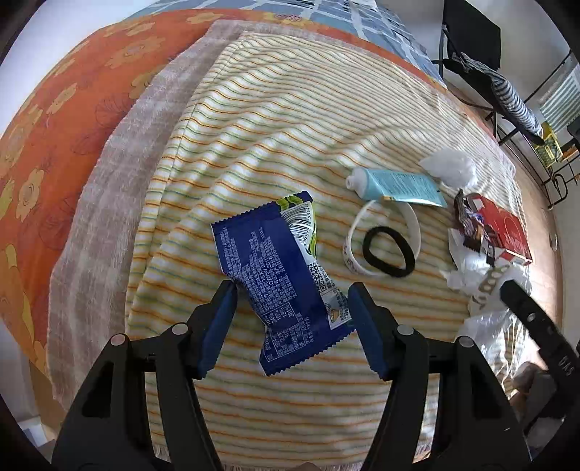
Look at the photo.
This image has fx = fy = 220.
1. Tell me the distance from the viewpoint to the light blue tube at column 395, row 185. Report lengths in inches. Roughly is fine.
It's about 6 in away.
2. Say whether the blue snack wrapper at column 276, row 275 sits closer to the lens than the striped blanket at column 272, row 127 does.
Yes
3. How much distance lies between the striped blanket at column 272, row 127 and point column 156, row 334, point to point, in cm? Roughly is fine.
Around 17 cm, point to point.
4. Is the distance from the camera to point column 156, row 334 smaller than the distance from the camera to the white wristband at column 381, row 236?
Yes
